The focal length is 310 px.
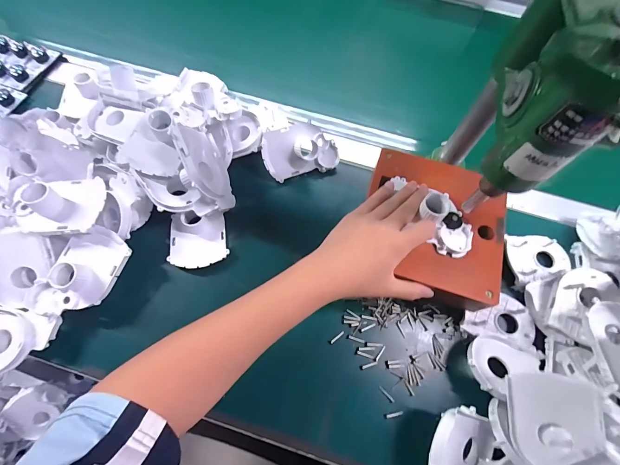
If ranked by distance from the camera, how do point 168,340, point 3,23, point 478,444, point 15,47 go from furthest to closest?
point 3,23, point 15,47, point 478,444, point 168,340

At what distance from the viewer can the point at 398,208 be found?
1.055 feet

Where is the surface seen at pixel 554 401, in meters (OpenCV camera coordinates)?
(0.217, 0.150, 0.275)

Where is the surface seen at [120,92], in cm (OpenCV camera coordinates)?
(-24.2, -17.9, 39.6)

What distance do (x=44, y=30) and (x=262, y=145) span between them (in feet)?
4.112

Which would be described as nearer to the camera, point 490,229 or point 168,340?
point 168,340

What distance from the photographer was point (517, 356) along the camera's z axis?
333mm

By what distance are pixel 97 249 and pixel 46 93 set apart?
12.43 inches

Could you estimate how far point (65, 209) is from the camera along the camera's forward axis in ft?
1.095

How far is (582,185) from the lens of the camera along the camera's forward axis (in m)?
0.800

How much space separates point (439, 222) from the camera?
32.5 cm

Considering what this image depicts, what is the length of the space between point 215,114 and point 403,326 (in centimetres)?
34.1

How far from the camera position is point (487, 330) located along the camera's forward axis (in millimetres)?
350

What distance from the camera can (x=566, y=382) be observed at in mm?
271

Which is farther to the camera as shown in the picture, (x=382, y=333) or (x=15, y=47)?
(x=15, y=47)

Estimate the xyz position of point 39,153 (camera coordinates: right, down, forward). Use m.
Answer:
(-0.303, -0.088, 0.347)

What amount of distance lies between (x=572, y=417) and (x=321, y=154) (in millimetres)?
374

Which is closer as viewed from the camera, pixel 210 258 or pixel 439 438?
pixel 439 438

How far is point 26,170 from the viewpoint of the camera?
0.349m

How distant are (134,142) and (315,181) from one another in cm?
22.8

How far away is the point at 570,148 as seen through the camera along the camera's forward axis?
0.189 m

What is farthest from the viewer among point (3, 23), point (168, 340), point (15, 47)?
point (3, 23)

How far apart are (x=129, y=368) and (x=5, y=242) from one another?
0.204 metres
